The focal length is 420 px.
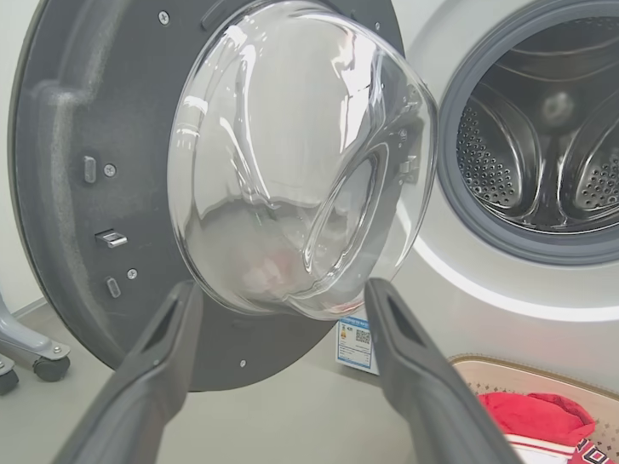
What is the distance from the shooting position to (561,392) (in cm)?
61.1

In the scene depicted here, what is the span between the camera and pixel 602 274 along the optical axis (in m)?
0.582

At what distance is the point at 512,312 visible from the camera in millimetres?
638

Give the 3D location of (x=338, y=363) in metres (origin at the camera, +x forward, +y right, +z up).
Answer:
(0.743, 0.053, -0.237)

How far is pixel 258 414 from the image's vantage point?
61.8cm

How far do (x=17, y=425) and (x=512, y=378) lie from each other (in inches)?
27.76

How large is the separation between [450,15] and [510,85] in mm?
127

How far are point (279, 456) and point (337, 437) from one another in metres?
0.096

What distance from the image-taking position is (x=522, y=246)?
2.014ft

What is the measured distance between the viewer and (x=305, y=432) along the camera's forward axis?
1.987 ft

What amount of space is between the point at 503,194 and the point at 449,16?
0.253 meters

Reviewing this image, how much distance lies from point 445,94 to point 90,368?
2.207ft

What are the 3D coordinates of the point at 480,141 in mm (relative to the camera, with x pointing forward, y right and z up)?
(614, 244, 128)

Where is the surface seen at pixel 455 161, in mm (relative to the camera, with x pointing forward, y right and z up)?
(613, 208, 101)

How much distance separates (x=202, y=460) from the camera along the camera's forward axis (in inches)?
21.14

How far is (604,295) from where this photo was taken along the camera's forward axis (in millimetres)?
583

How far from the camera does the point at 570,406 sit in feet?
1.922

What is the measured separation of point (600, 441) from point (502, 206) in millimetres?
346
